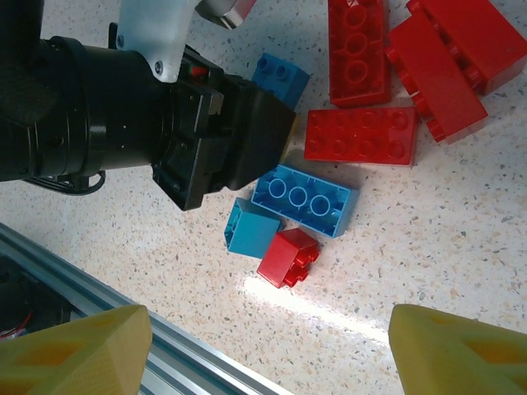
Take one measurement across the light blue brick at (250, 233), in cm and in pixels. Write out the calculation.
Physical span ≈ 3.5 cm
Endpoints: (243, 255), (260, 208)
Span in pixels = √((260 − 243)² + (255 − 208)²) = 50 px
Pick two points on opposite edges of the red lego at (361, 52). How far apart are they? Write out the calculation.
Physical span ≈ 3.1 cm
Endpoints: (330, 54), (383, 52)
Span in pixels = √((383 − 330)² + (54 − 52)²) = 53 px
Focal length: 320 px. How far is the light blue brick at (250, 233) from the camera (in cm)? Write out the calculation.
Depth = focal length × physical span ÷ span in pixels = 320 × 3.5 ÷ 50 = 22.4 cm
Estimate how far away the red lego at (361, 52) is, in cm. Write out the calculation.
Depth = focal length × physical span ÷ span in pixels = 320 × 3.1 ÷ 53 = 18.7 cm
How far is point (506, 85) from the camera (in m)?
0.167
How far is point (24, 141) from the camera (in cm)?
11.6
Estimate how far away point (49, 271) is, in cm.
42.2
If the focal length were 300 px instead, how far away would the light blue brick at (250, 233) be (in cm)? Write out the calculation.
Depth = focal length × physical span ÷ span in pixels = 300 × 3.5 ÷ 50 = 21.0 cm
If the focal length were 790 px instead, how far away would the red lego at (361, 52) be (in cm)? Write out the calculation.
Depth = focal length × physical span ÷ span in pixels = 790 × 3.1 ÷ 53 = 46.2 cm
